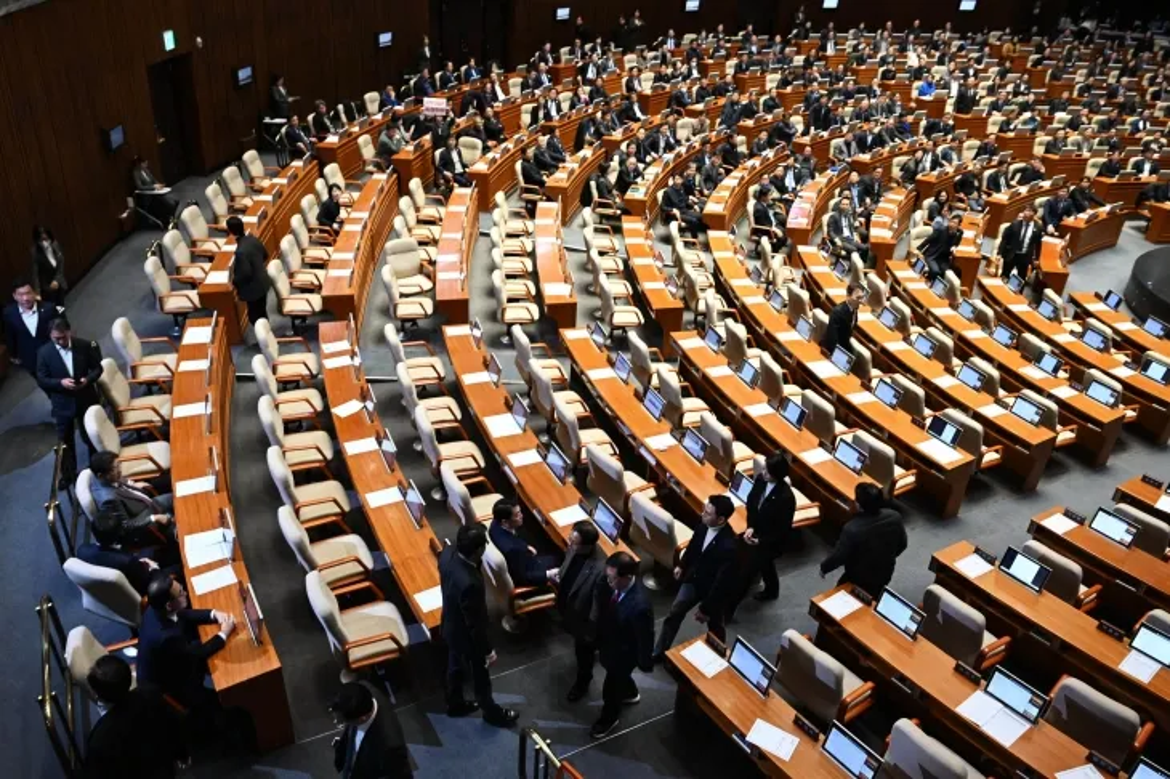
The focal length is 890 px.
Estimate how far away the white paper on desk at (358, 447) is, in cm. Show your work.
Edge pixels: (342, 449), (378, 443)
Actual size ≈ 29.2 cm
Apparent size = √((378 - 342)² + (449 - 443)²) = 36 px
Depth = focal length · actual size / apparent size = 890 · 29.2 / 36 = 721.9 cm
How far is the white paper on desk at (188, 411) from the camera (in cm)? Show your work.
Edge pixels: (171, 415), (209, 408)
Actual size ≈ 32.1 cm
Apparent size = √((209 - 171)² + (415 - 408)²) = 39 px
Depth = focal length · actual size / apparent size = 890 · 32.1 / 39 = 732.5 cm
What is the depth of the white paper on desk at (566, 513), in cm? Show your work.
Edge pixels: (551, 520), (584, 510)
Actual size ≈ 25.7 cm
Apparent size = √((584 - 551)² + (520 - 510)²) = 34 px
Depth = focal length · actual size / apparent size = 890 · 25.7 / 34 = 672.7 cm
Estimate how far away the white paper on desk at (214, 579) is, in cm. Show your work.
Edge pixels: (191, 588), (235, 572)
Actual size ≈ 29.1 cm
Apparent size = √((235 - 191)² + (588 - 572)²) = 47 px
Depth = focal length · actual size / apparent size = 890 · 29.1 / 47 = 551.0 cm
